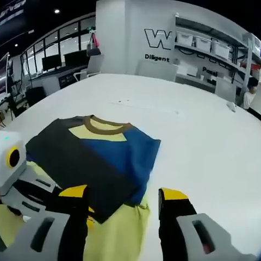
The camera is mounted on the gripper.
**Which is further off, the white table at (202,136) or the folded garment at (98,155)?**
white table

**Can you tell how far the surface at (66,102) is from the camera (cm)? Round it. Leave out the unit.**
45

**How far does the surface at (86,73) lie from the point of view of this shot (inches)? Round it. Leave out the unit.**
77

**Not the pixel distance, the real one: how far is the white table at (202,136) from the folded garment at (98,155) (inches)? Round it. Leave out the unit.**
12

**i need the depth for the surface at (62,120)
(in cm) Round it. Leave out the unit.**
33

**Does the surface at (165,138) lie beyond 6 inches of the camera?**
yes

